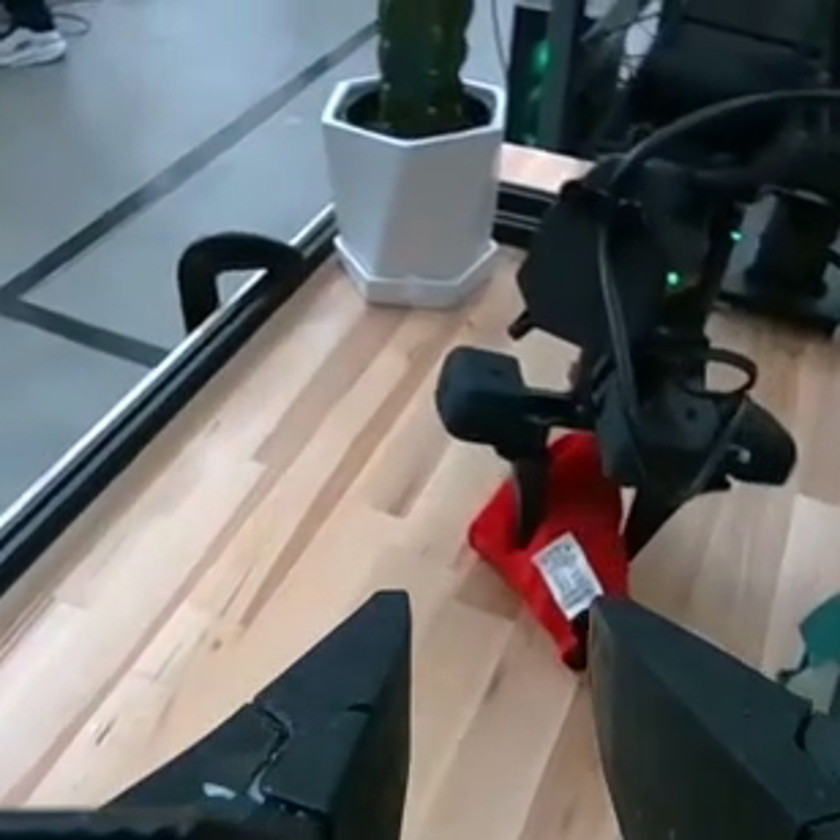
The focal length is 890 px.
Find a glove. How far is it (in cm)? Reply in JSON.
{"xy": [563, 568], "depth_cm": 46.8}
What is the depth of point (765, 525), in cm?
55.7
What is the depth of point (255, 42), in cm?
335.7
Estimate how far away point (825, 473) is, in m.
0.592
